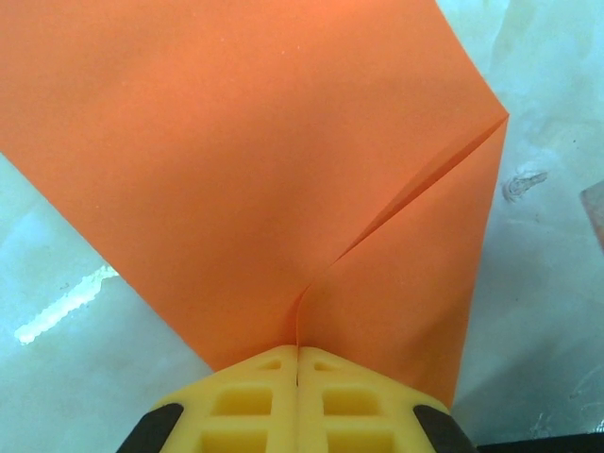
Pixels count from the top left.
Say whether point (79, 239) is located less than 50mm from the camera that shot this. No
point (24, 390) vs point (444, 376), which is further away Point (444, 376)
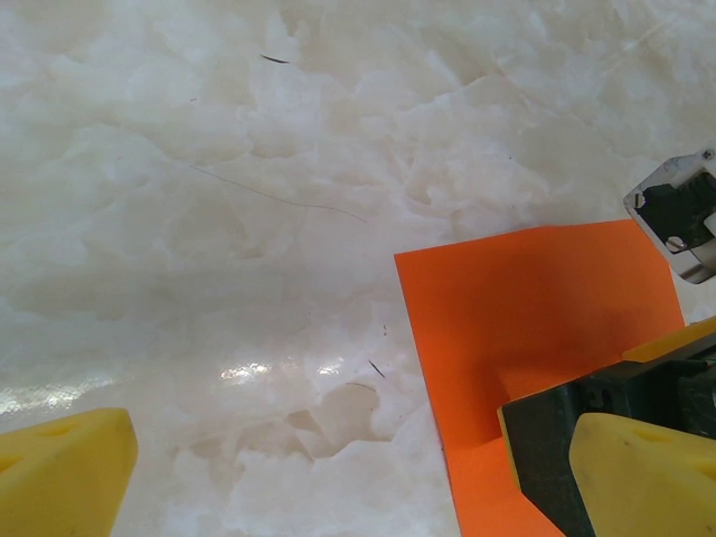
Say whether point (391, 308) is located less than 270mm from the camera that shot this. Yes
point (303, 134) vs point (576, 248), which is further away Point (576, 248)
